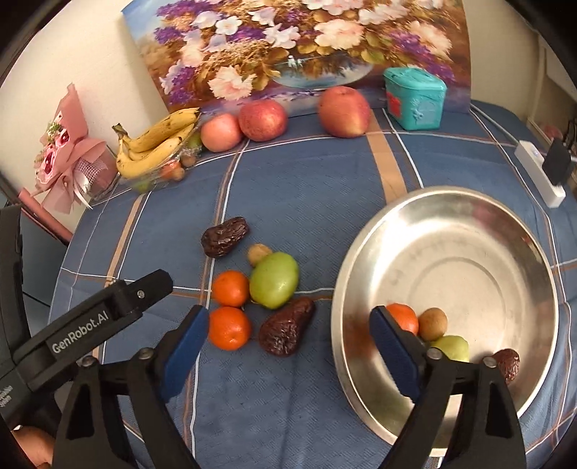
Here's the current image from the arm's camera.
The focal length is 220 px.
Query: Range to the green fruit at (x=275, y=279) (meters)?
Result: about 0.178 meters
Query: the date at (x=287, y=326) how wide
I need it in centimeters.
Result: about 3.0 centimeters
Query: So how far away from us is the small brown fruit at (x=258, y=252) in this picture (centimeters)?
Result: about 20.7 centimeters
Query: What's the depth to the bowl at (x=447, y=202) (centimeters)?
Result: about 17.0 centimeters
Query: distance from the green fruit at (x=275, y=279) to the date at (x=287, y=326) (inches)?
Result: about 1.5 inches
